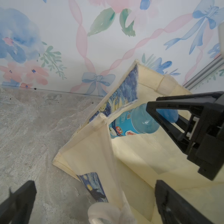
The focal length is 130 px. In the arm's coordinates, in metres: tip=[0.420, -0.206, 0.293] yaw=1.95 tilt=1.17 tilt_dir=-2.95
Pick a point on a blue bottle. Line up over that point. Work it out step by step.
Blue bottle: pixel (134, 120)
Going straight down, the gripper lands at: (50, 208)
Offset right in the picture ≈ 0.094 m
Offset up in the picture ≈ 0.108 m
Picture right, in the arm's axes = (cos(yaw), sin(yaw)) = (cos(1.95), sin(1.95)) = (-0.370, 0.929)
Picture up, in the arm's axes = (-sin(yaw), cos(yaw)) = (-0.929, -0.370)
Move = offset right × picture right + offset up × picture up = 0.094 × (-0.370, 0.929) + 0.108 × (-0.929, -0.370) = (-0.135, 0.047) m
Goal = tip + move = (0.420, -0.206) + (-0.135, 0.047) = (0.285, -0.159) m
Distance to move = √((-0.135)² + 0.047²) = 0.143 m
Lined up before moving (within 0.02 m)? 0.143 ≥ 0.02, so no
